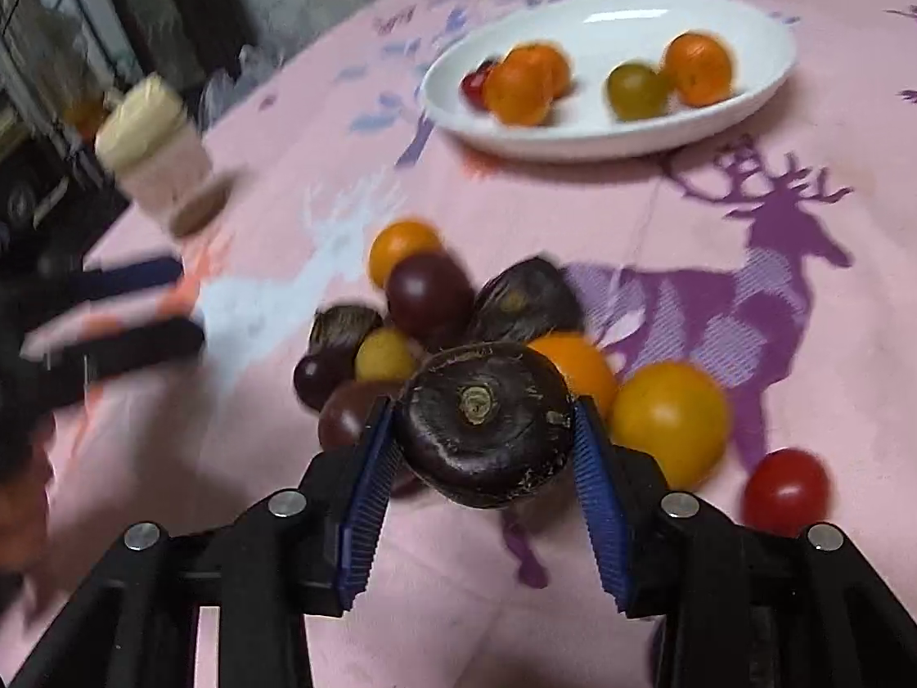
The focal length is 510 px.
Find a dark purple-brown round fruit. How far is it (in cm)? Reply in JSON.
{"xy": [483, 438], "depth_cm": 10.4}
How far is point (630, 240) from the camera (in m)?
0.21
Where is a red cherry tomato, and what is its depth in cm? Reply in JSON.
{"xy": [786, 491], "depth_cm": 10.4}
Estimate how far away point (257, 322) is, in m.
0.26
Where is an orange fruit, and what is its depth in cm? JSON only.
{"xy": [672, 421], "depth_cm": 12.6}
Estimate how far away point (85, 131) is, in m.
2.08
